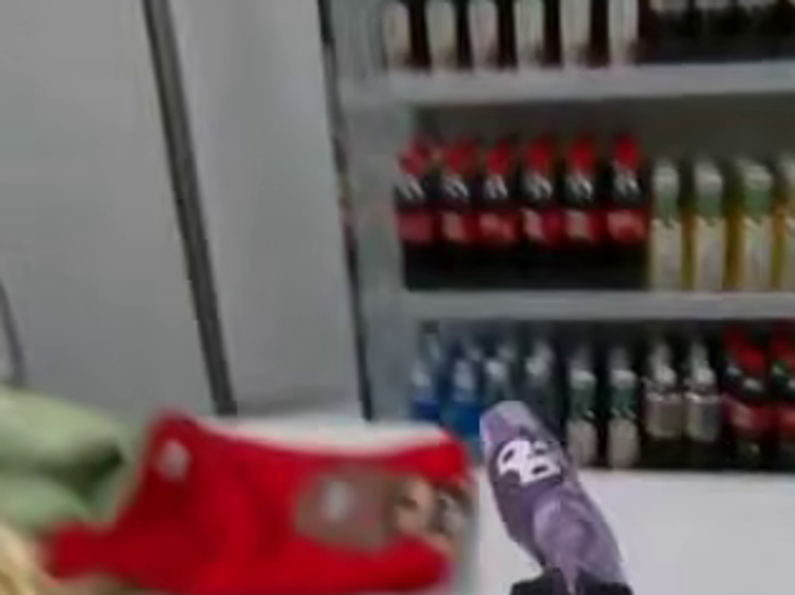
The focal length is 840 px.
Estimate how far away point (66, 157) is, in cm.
202.6
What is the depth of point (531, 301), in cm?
140.2
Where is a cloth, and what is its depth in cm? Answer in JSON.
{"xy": [258, 520], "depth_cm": 58.0}
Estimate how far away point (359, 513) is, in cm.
58.5
